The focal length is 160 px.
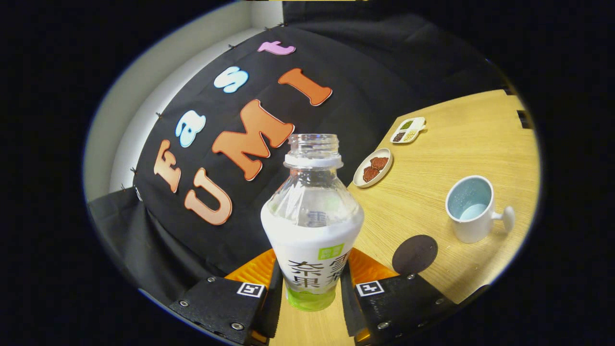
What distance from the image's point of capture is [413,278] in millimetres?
64

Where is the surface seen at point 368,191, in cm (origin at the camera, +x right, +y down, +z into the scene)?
(20.0, 5.2, 53.2)

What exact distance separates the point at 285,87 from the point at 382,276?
883mm

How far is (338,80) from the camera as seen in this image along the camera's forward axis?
70.8cm

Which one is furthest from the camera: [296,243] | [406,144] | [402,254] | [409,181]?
[406,144]

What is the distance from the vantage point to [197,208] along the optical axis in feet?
2.227

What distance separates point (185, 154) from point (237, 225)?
0.531m

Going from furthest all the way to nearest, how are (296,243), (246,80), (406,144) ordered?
(246,80)
(406,144)
(296,243)

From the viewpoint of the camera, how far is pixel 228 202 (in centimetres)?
70.0

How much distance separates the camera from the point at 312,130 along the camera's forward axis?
717 mm

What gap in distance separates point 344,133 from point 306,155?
28.53 inches

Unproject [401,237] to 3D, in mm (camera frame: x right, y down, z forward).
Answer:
(195, 145, 279)

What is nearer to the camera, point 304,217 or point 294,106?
point 304,217

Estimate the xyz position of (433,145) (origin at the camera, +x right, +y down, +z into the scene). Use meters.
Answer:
(0.391, -0.125, 0.383)

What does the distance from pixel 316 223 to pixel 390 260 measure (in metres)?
0.295

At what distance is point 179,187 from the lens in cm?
65.7

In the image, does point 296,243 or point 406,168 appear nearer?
point 296,243

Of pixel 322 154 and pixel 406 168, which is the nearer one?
pixel 322 154

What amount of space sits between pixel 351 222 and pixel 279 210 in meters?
0.039

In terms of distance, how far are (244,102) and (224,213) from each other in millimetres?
661

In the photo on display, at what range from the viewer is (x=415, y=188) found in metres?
0.353

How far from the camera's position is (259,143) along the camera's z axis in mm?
689

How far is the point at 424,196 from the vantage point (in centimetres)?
30.7
